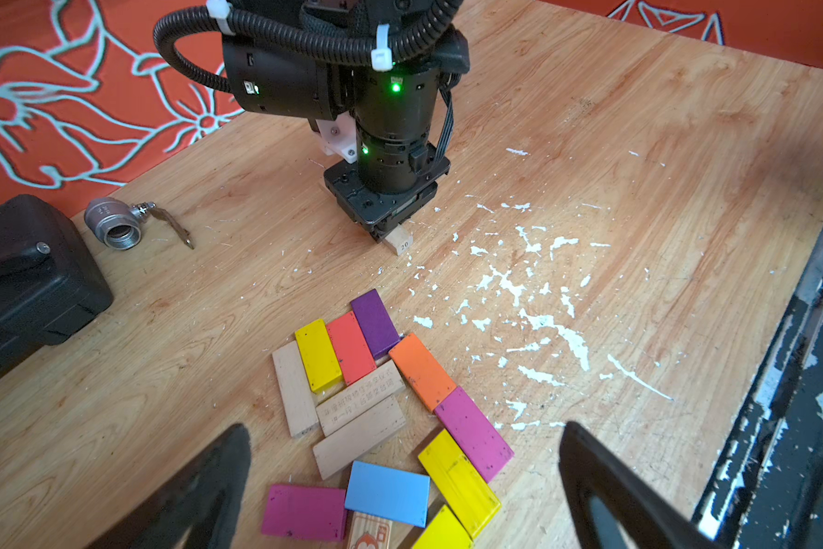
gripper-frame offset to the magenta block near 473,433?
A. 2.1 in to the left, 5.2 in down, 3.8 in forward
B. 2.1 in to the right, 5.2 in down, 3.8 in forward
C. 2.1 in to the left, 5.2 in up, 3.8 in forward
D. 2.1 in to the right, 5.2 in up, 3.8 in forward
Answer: B
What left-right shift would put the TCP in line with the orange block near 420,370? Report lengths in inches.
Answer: 0.6 in to the right
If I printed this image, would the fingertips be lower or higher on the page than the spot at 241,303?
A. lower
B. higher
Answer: A
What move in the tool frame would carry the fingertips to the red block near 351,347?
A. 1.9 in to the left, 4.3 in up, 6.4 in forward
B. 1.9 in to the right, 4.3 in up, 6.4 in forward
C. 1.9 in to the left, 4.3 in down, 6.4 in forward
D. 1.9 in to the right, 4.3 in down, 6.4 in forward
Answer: C
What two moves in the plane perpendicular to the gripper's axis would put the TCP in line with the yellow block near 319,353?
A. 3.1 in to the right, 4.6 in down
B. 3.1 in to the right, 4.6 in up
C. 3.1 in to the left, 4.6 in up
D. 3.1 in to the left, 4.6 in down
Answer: D
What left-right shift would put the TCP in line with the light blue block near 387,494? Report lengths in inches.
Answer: 0.5 in to the left
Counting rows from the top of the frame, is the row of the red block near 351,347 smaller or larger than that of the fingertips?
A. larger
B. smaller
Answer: B
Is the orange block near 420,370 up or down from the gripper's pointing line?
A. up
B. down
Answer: B
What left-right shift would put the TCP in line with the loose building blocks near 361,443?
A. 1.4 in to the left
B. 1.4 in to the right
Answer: A
